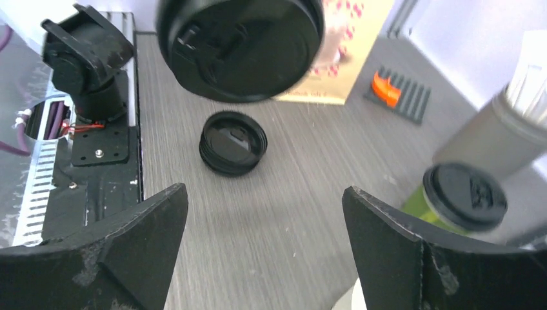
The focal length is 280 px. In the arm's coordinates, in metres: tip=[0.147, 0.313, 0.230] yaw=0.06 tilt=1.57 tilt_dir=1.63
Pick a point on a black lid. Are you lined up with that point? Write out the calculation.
Black lid: pixel (464, 192)
Going straight down, the gripper lands at: (234, 295)
Offset right in the image ≈ 0.244 m
Offset up in the image ≈ 0.090 m
Image right, in the arm's axes = (cos(yaw), sin(yaw)) = (cos(0.06), sin(0.06)) = (0.998, 0.060)
Image up, in the arm's axes = (-sin(yaw), cos(yaw)) = (-0.060, 0.998)
Move = offset right × image right + offset up × image up = 0.244 × (0.998, 0.060) + 0.090 × (-0.060, 0.998) = (0.238, 0.104) m
Target = tip + move = (0.147, 0.313) + (0.238, 0.104) = (0.385, 0.417) m
Length of the move = √(0.238² + 0.104²) = 0.260 m
Lined up (within 0.02 m)? 0.260 ≥ 0.02, so no
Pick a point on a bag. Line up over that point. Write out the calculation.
Bag: pixel (354, 16)
Going straight down, the gripper lands at: (234, 295)
Offset right in the image ≈ 0.139 m
Offset up in the image ≈ 0.351 m
Image right, in the arm's axes = (cos(yaw), sin(yaw)) = (cos(0.06), sin(0.06)) = (0.998, 0.060)
Image up, in the arm's axes = (-sin(yaw), cos(yaw)) = (-0.060, 0.998)
Move = offset right × image right + offset up × image up = 0.139 × (0.998, 0.060) + 0.351 × (-0.060, 0.998) = (0.118, 0.359) m
Target = tip + move = (0.147, 0.313) + (0.118, 0.359) = (0.265, 0.672) m
Length of the move = √(0.118² + 0.359²) = 0.378 m
Lined up before moving (within 0.02 m)? 0.378 ≥ 0.02, so no
